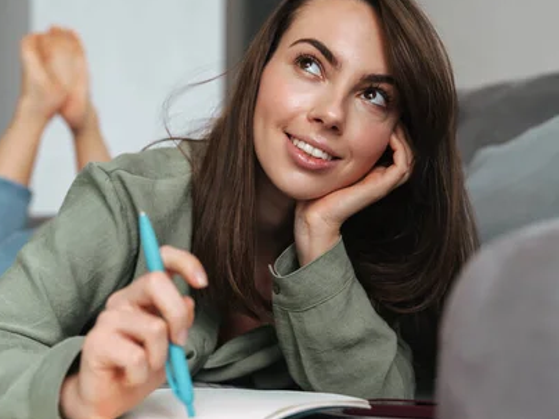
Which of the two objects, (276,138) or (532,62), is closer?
(276,138)

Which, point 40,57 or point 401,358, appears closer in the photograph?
point 401,358

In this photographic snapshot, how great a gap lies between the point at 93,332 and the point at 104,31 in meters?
2.64

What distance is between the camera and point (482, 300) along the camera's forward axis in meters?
0.51

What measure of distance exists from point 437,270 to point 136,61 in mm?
2280

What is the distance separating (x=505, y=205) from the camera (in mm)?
1258

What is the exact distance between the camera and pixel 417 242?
1.24m

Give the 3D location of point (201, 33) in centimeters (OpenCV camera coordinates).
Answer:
(-28, -63, 340)

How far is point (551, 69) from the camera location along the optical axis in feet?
7.37

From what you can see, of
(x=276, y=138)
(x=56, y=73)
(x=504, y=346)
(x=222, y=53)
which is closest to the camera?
(x=504, y=346)

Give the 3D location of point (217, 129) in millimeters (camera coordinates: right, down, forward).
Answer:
(-76, -99, 1166)

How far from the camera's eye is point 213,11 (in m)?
3.42

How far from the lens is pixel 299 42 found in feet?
3.58

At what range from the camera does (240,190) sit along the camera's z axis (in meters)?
1.10

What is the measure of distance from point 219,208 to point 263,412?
429 millimetres

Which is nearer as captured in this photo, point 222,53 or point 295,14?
point 295,14

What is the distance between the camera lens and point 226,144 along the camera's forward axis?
3.72 ft

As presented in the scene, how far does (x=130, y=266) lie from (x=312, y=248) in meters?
0.20

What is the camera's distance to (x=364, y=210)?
4.22ft

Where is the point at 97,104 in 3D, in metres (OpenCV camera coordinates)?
(-0.62, -0.36, 3.20)

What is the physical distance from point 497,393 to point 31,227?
1.81m

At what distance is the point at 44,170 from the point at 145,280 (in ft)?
8.57

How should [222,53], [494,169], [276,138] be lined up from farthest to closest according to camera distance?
[222,53], [494,169], [276,138]
